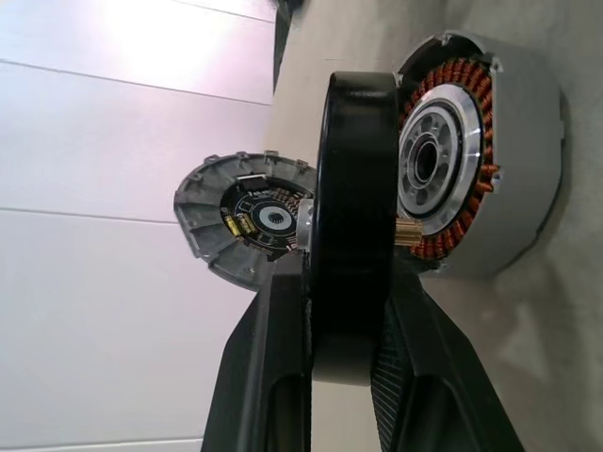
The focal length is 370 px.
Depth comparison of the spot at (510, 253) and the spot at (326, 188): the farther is the spot at (510, 253).
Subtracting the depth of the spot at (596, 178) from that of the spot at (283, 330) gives -4.2 centimetres.
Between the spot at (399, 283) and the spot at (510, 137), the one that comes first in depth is the spot at (399, 283).
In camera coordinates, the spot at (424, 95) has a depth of 15.1 centimetres.
